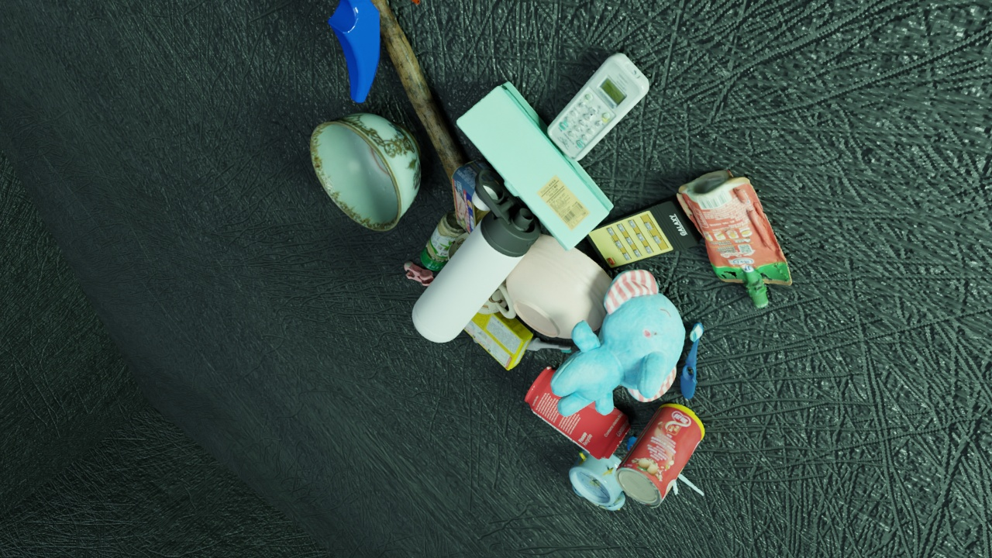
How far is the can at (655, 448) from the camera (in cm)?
90.5
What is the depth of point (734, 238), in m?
0.683
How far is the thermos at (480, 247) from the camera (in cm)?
85.4
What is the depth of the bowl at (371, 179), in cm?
94.2
